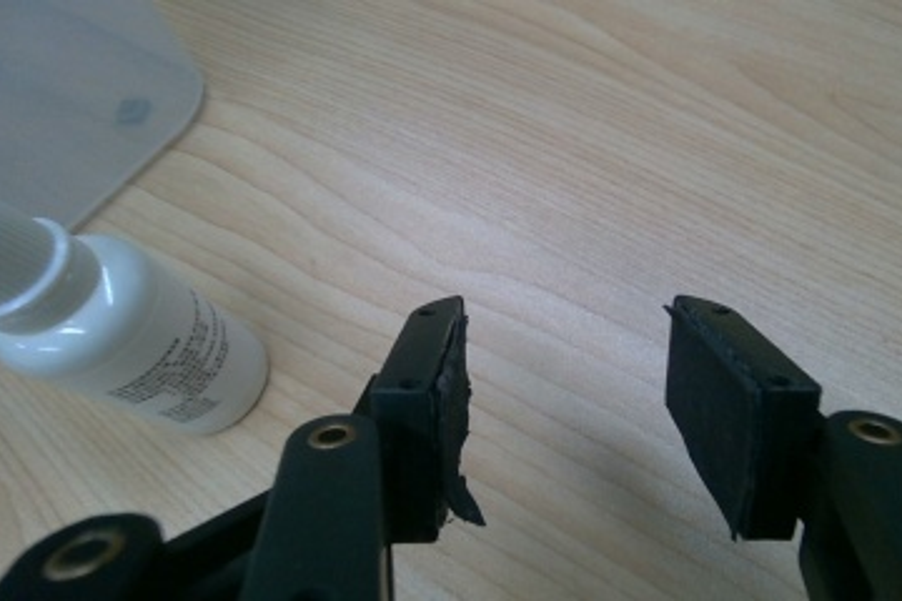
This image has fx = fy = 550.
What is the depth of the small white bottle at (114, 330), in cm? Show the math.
Real size ≈ 3.0 cm
Edge pixels: (91, 395), (143, 254)
Size in the image = √((143 - 91)² + (395 - 254)²) = 150 px
Distance = focal length · real size / size in the image = 550 · 3.0 / 150 = 11.0 cm
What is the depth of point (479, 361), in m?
0.144
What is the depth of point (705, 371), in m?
0.084
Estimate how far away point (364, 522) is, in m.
0.052
